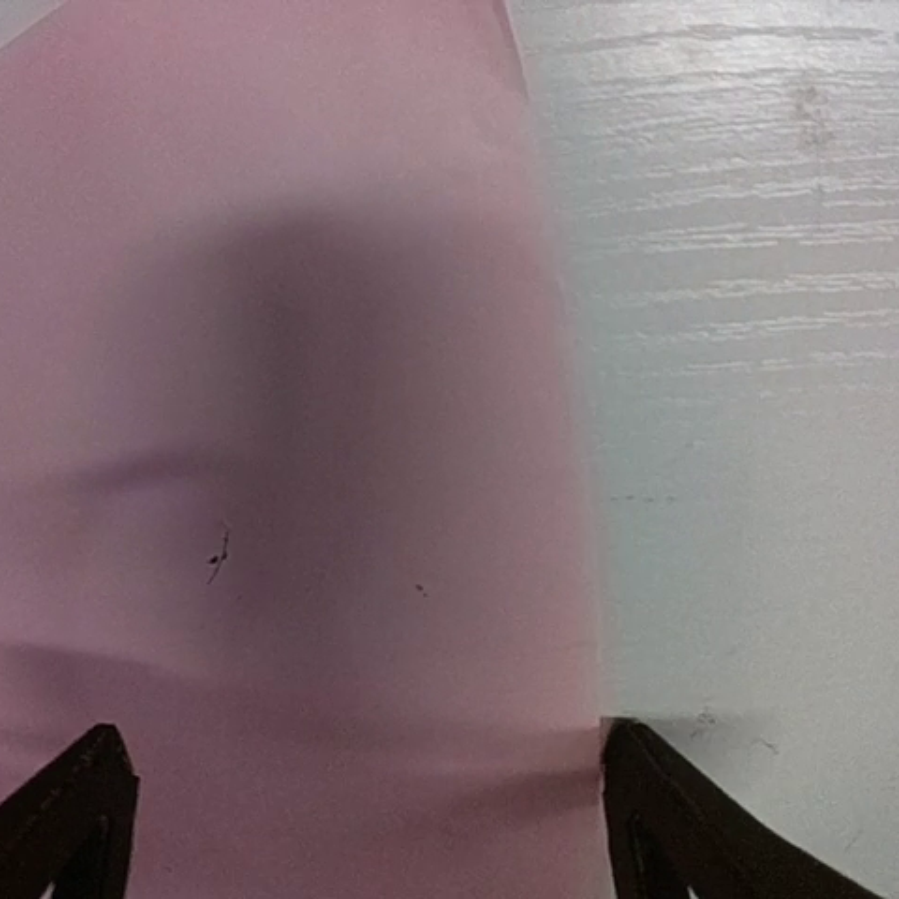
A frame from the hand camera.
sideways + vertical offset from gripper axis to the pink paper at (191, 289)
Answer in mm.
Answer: 24 mm to the left, 71 mm up
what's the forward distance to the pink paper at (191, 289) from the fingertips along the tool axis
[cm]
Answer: 1.9 cm
